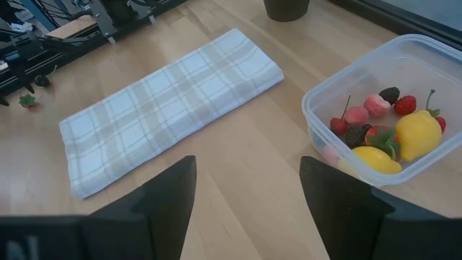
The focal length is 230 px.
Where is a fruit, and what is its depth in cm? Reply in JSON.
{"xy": [405, 107], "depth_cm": 29.5}
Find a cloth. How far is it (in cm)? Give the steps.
Position in the image: (119, 133)
Edges: (67, 163), (258, 48)
Span in the image = √((258 − 67)² + (163 − 48)²) = 223 px
Physical span ≈ 35.7 cm
Depth = focal length × physical span / span in the image = 230 × 35.7 / 223 = 36.8 cm
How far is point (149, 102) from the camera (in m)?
0.40
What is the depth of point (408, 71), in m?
0.30
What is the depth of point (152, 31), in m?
0.55
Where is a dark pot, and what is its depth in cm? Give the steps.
Position in the image: (292, 11)
Edges: (266, 10), (307, 10)
Span in the image = 307 − 266 = 41 px
Physical span ≈ 8.0 cm
Depth = focal length × physical span / span in the image = 230 × 8.0 / 41 = 44.9 cm
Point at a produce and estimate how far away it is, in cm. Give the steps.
Position in the image: (377, 107)
Edges: (368, 97), (384, 113)
Span in the image = √((384 − 368)² + (113 − 97)²) = 23 px
Physical span ≈ 2.9 cm
Depth = focal length × physical span / span in the image = 230 × 2.9 / 23 = 29.0 cm
